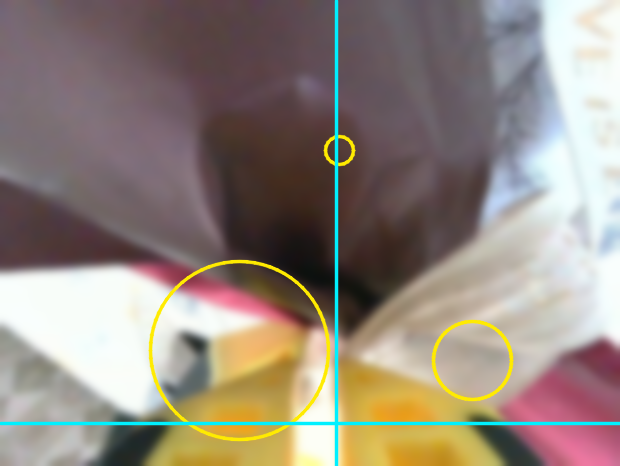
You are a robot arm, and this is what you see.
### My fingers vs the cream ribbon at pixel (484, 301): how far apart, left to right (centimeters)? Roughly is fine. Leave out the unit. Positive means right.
+4

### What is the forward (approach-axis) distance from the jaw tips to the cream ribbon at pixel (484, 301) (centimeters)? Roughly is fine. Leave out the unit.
1

